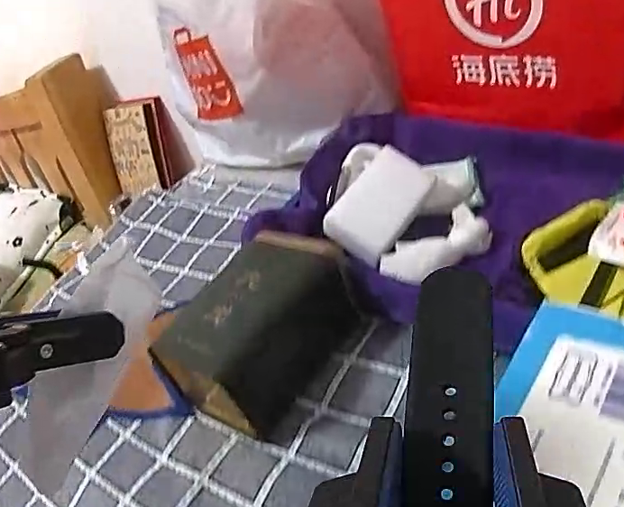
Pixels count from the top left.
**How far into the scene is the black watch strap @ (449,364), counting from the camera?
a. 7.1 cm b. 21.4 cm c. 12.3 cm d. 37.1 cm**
c

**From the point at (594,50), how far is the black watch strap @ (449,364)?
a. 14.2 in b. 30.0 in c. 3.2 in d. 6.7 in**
a

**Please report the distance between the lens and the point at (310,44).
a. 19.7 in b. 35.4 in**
a

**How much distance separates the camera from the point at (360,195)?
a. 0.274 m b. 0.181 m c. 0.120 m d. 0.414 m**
d

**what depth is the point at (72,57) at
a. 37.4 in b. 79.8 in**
a

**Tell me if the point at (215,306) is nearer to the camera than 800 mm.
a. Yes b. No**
a

